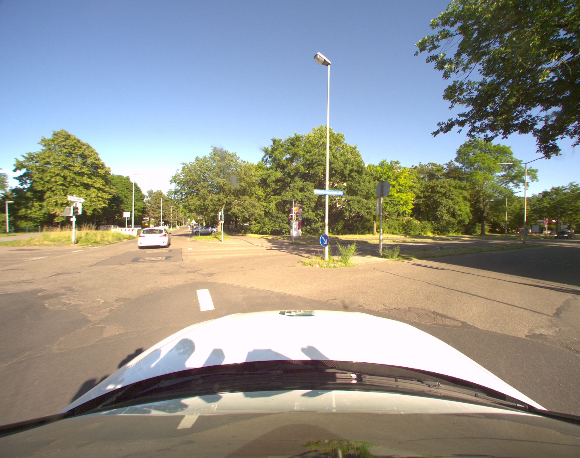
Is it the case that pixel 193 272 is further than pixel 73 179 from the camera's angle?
No

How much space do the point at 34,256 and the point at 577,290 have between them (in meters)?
20.6

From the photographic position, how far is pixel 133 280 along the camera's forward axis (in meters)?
5.97

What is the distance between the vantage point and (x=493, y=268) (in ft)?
30.3

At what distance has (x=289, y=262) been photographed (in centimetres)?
933

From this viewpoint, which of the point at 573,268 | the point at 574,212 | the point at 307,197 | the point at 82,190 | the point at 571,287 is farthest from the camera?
the point at 574,212

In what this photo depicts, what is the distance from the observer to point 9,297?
4303mm

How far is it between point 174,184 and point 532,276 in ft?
94.4

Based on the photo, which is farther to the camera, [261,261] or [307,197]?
[307,197]

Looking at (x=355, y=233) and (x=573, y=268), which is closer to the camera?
(x=573, y=268)

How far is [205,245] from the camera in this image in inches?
684

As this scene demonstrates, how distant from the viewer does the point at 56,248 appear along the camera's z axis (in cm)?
1400

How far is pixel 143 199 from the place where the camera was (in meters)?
61.4

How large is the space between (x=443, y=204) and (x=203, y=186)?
151 ft

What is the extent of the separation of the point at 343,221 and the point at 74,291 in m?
38.4

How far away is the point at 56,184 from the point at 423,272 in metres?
55.0

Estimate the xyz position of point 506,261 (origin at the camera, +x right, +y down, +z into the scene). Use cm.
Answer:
(1109, 172, 1130)

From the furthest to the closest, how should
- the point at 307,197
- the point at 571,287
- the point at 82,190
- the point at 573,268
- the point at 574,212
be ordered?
the point at 574,212 → the point at 82,190 → the point at 307,197 → the point at 573,268 → the point at 571,287

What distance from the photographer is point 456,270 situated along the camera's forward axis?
28.3 ft

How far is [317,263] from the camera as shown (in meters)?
9.05

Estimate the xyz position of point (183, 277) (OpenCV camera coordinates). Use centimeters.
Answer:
(-325, 145, 636)

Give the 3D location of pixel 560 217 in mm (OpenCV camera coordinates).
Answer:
(70569, -2647, 57377)

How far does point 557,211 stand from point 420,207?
4052cm
